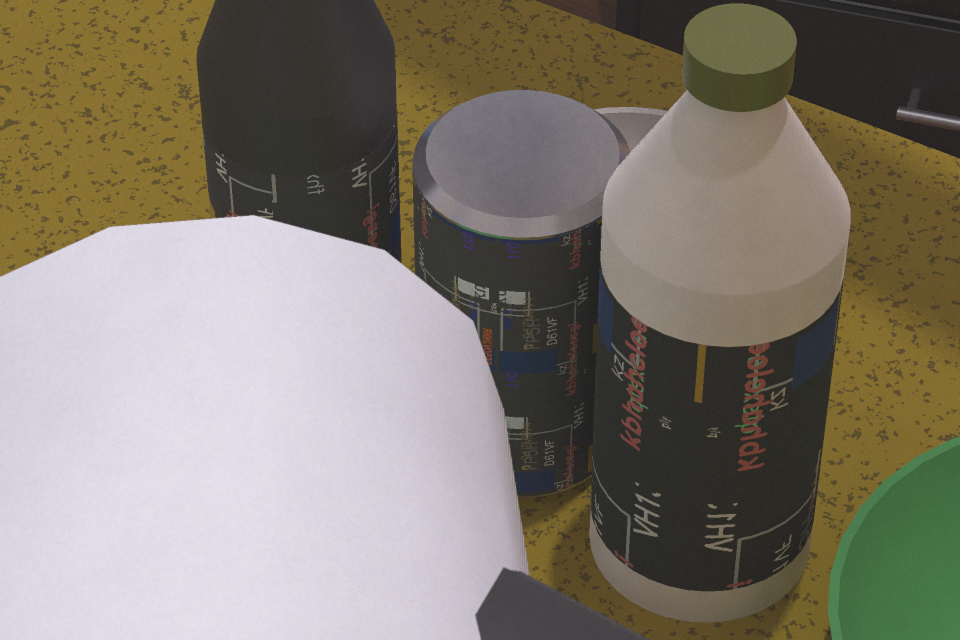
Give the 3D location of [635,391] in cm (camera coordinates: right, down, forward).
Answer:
(4.5, 2.1, 81.0)

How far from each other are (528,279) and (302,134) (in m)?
0.079

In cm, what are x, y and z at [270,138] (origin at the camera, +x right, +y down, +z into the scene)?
(-6.2, -5.4, 83.2)

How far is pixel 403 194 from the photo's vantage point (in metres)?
1.007

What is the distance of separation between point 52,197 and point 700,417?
0.305 meters

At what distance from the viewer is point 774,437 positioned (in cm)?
81.4

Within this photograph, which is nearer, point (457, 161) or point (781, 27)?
point (781, 27)

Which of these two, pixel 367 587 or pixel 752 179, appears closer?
pixel 367 587

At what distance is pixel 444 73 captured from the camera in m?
1.055

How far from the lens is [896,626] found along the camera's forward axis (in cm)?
84.7

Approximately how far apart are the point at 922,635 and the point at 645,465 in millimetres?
104

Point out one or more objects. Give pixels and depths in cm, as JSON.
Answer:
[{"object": "bottle", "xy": [716, 334], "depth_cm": 77.9}]

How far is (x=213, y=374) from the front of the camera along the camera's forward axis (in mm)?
385

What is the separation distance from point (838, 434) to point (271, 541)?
0.578 m

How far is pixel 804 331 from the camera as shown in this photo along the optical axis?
0.788 m

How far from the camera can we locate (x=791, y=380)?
31.49 inches

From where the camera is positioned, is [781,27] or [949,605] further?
[949,605]

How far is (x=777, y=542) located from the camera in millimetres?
851
